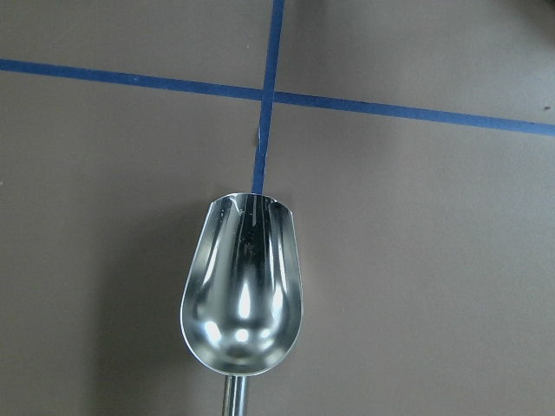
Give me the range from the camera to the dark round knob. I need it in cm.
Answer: I can't spot any dark round knob.
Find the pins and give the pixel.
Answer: This photo doesn't show any pins.
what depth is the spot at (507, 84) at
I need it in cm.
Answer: 37.1 centimetres
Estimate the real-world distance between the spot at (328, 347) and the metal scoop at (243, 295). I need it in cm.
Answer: 9.7 centimetres
